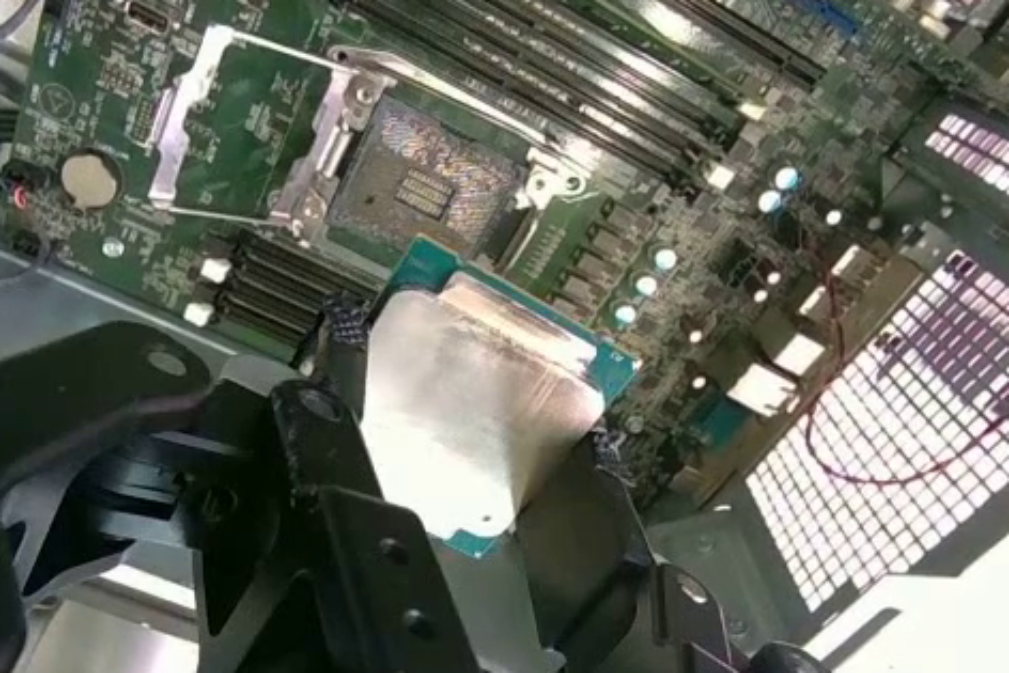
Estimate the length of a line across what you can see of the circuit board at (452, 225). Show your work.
Physical size ≈ 32.9 cm
Edge pixels: (7, 225), (875, 225)
Size in the image = 875 − 7 = 868 px
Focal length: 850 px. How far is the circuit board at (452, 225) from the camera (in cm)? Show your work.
Depth = focal length × physical size ÷ size in the image = 850 × 32.9 ÷ 868 = 32.2 cm
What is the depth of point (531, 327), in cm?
14.7
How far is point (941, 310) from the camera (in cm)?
27.9
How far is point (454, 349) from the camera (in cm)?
14.4
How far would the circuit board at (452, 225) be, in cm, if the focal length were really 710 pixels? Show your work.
Depth = focal length × physical size ÷ size in the image = 710 × 32.9 ÷ 868 = 26.9 cm
